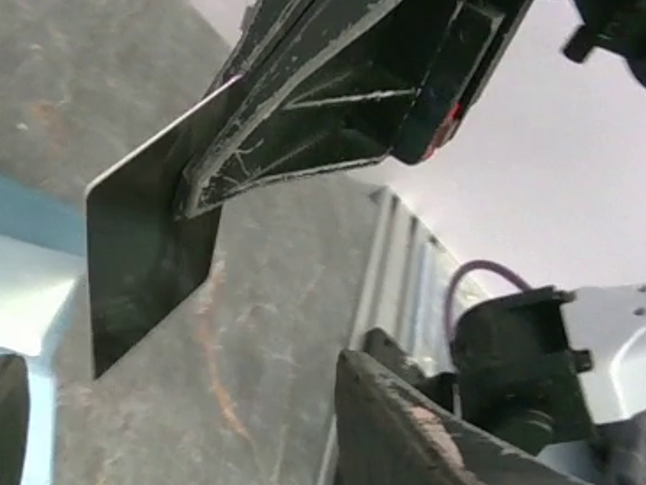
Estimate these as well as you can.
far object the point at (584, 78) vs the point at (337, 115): The point at (584, 78)
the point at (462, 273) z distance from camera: 76.8 centimeters
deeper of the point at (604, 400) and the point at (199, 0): The point at (199, 0)
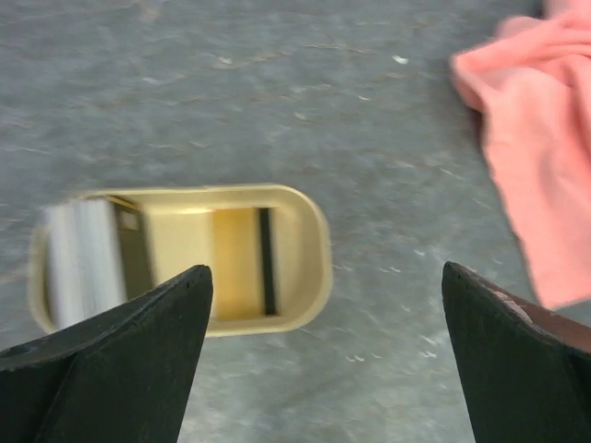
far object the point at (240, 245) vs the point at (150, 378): The point at (240, 245)
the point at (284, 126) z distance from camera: 34.0 centimeters
